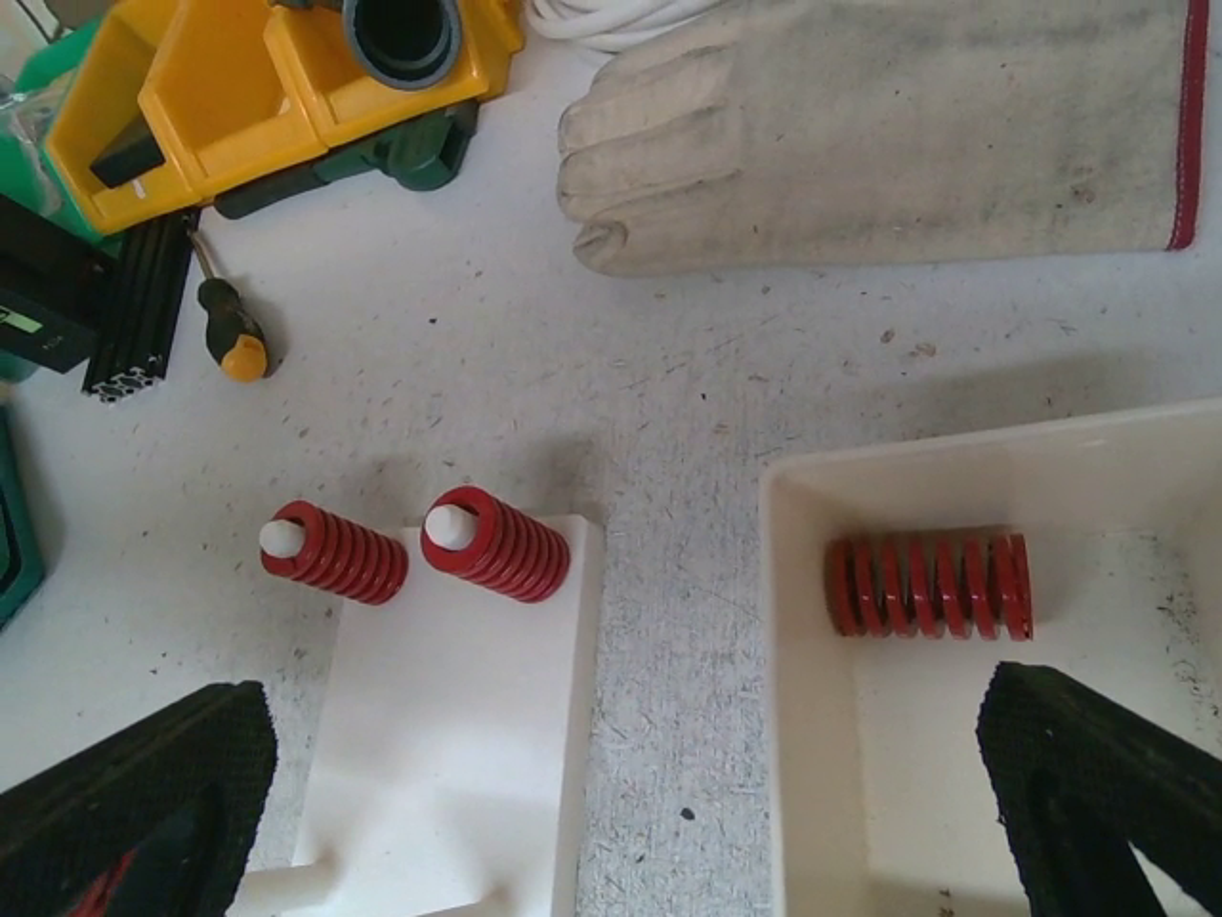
The span of the large red spring at (923, 583) from edge to edge is 30 mm.
For the screwdriver at (235, 339) versus the large red spring at (923, 583), closer to the camera is the large red spring.
